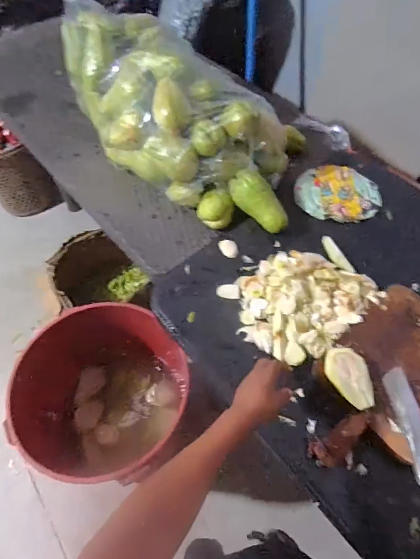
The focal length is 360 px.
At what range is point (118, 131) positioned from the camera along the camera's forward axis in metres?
0.865

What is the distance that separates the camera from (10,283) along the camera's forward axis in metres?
2.207

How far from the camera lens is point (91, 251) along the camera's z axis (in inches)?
56.89

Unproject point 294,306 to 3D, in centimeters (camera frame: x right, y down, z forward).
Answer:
(17.4, 5.7, 74.2)

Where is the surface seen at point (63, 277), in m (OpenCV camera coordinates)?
(-0.570, -0.008, 1.391)

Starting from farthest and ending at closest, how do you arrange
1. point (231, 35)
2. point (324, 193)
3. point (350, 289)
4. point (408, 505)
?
1. point (231, 35)
2. point (324, 193)
3. point (350, 289)
4. point (408, 505)

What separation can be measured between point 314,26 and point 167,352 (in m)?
1.618

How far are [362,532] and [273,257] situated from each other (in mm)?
544

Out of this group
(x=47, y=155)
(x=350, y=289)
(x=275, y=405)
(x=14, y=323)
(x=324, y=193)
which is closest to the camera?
(x=275, y=405)

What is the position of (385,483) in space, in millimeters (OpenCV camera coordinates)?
(299, 348, 610)

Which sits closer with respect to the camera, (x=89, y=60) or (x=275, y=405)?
(x=275, y=405)

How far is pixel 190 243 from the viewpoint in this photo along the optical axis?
35.26 inches

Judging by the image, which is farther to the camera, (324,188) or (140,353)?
(140,353)

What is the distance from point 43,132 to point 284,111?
1.351 metres

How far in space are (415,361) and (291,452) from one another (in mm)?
298

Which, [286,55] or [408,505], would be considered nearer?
[408,505]

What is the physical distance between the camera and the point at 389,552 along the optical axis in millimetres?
574

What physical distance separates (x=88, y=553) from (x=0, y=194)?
6.195 ft

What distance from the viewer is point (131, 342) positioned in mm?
1235

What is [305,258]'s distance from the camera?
82.5cm

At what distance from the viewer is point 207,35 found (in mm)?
1522

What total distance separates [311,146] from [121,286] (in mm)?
920

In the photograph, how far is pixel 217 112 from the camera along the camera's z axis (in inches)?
31.92
